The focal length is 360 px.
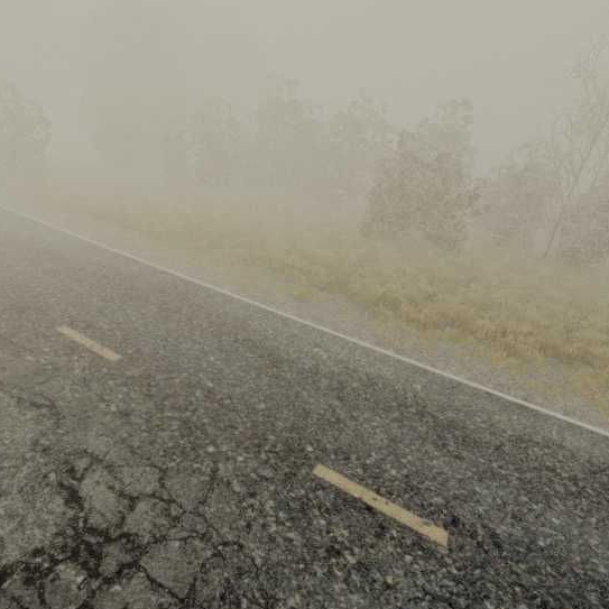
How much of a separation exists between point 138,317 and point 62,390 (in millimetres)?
2313

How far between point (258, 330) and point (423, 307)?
16.3 ft

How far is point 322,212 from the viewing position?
21204 mm

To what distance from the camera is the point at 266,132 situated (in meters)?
25.7

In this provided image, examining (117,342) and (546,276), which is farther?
(546,276)

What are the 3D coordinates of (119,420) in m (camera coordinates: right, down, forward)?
(-2.31, 1.45, 4.35)

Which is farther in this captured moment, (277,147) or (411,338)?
(277,147)

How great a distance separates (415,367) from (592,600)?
397 cm

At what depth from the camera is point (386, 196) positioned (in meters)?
17.0

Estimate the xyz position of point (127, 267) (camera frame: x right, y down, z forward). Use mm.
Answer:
(-4629, -953, 9277)

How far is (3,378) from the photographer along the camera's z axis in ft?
15.5

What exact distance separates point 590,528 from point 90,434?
579cm

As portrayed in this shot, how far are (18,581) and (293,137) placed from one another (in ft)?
90.2

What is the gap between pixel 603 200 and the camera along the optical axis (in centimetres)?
1619

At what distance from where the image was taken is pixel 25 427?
403 centimetres

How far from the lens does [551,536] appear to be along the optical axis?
150 inches

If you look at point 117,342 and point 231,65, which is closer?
point 117,342

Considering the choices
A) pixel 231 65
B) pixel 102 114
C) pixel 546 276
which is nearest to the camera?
pixel 546 276

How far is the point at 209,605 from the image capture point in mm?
2743

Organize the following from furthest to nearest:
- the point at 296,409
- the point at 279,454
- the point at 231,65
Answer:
the point at 231,65
the point at 296,409
the point at 279,454

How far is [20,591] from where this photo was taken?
8.67 ft
